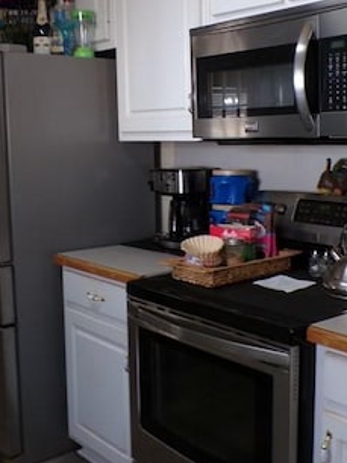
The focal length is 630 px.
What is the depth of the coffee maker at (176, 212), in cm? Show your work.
Edges: (174, 167), (174, 247)
Real size ~ 32.1 cm
Size in the image = 247 - 167 = 80 px
Distance = focal length * real size / size in the image = 630 * 32.1 / 80 = 252.8 cm
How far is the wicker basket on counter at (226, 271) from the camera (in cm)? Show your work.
Edges: (170, 272), (291, 264)
Real size ~ 38.1 cm
Size in the image = sqrt((291 - 170)**2 + (272 - 264)**2) = 121 px
Distance = focal length * real size / size in the image = 630 * 38.1 / 121 = 198.4 cm
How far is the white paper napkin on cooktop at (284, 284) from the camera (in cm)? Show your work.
Edges: (253, 284), (315, 283)
Real size ~ 18.8 cm
Size in the image = sqrt((315 - 253)**2 + (284 - 283)**2) = 62 px
Distance = focal length * real size / size in the image = 630 * 18.8 / 62 = 191.0 cm
